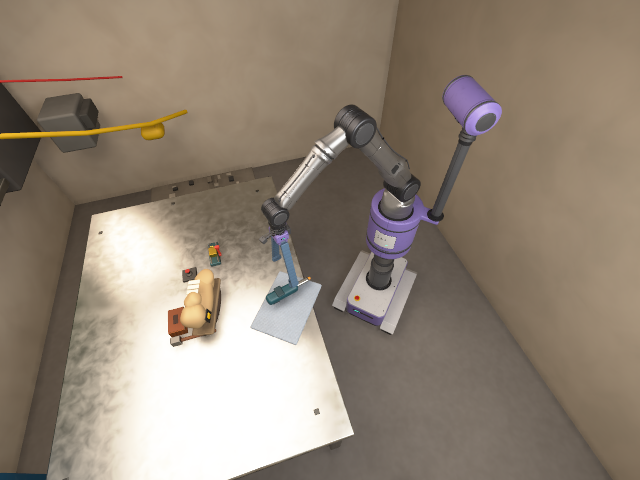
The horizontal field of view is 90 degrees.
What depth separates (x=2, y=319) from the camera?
2.127 meters

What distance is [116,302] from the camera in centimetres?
172.6

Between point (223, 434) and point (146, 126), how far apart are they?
7.482 ft

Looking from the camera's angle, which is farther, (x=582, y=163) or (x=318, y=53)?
(x=318, y=53)

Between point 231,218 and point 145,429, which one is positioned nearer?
point 145,429

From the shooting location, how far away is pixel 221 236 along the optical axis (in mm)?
1989

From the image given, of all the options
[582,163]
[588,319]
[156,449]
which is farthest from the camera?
[588,319]

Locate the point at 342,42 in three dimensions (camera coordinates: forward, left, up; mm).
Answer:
(2872, -203, 1784)

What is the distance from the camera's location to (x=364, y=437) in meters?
2.026

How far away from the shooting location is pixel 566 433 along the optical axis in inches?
79.51

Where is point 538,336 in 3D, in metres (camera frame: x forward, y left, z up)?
(2.158, -1.483, -0.655)

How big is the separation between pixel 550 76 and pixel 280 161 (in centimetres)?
262.2

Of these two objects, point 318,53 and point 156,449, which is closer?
point 156,449

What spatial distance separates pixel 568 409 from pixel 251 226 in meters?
2.370

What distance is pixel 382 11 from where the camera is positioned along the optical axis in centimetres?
277.3

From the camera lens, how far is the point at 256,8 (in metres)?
2.485

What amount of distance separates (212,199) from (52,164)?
6.333 feet

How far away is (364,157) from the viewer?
12.154ft

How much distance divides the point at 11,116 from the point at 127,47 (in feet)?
3.240

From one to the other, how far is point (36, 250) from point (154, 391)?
203.4 centimetres

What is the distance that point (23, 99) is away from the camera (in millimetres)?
2487

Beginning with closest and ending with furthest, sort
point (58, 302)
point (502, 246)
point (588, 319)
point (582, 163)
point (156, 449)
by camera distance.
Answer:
point (156, 449) → point (582, 163) → point (588, 319) → point (502, 246) → point (58, 302)

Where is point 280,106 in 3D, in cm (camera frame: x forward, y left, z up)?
(316.4, 39.3, 132.8)
